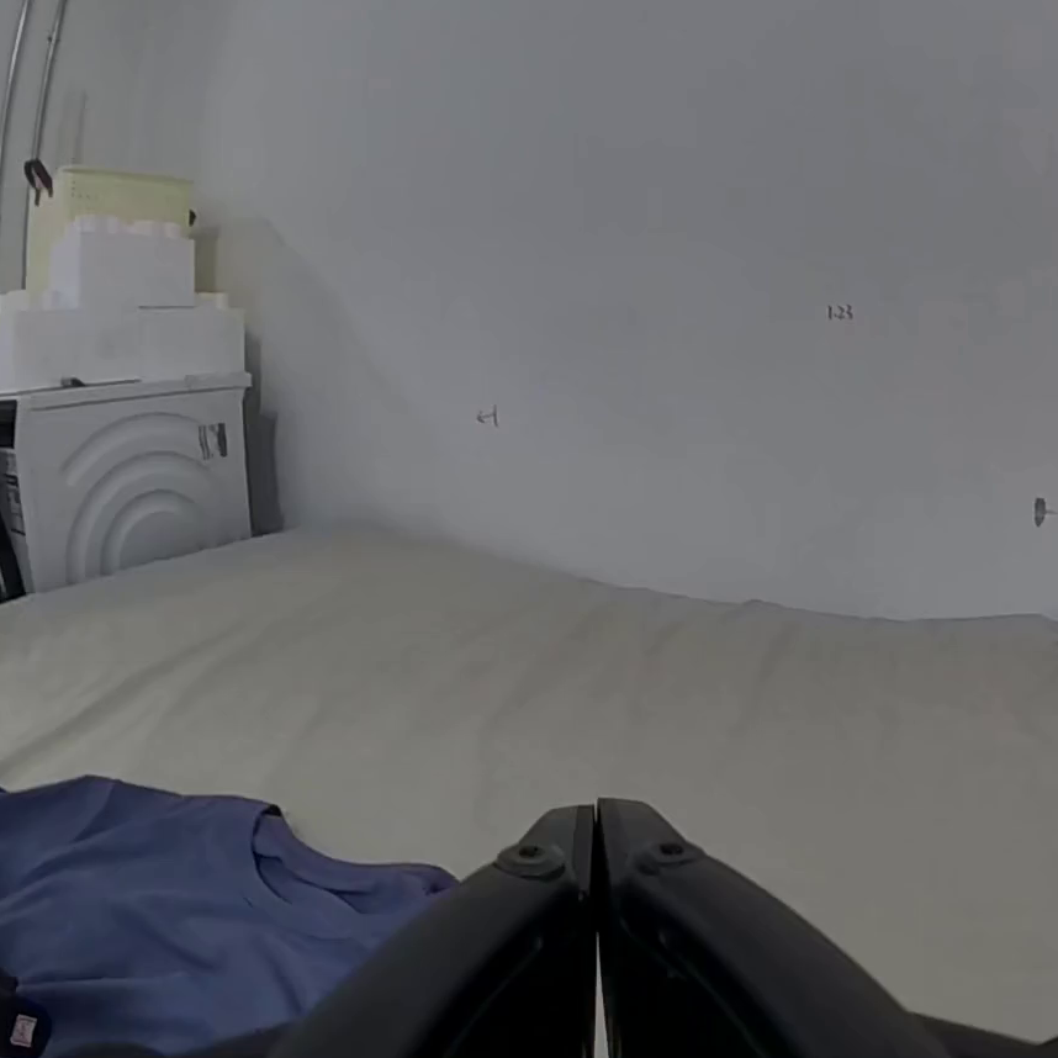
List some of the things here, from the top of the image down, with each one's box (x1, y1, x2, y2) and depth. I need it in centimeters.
1. white foam block: [47, 216, 196, 310], 108.7 cm
2. white foam block: [139, 295, 245, 380], 136.8 cm
3. white foam block: [70, 307, 144, 383], 114.3 cm

